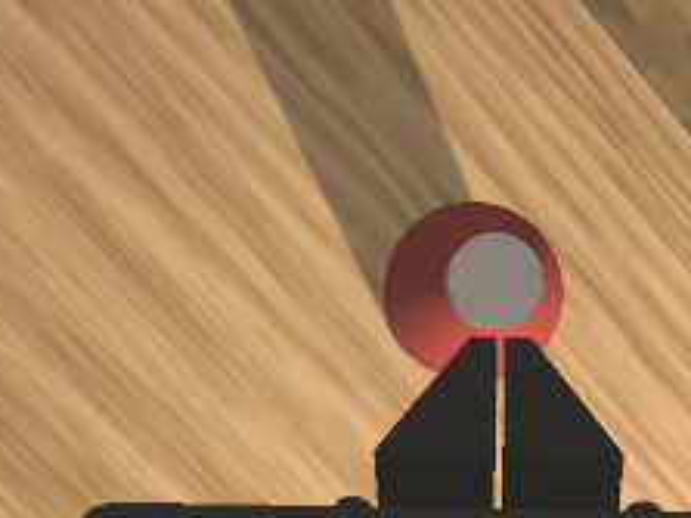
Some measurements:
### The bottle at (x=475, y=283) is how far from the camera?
About 19.9 centimetres.

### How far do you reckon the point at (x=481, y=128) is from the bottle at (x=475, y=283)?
approx 19.0 centimetres

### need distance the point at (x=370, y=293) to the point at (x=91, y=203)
About 14.7 centimetres apart.

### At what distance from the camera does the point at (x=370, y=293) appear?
Depth: 35.9 centimetres.

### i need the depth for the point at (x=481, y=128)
The camera is 36.6 centimetres from the point at (x=481, y=128).

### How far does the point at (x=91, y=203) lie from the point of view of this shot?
37.5 centimetres, roughly.

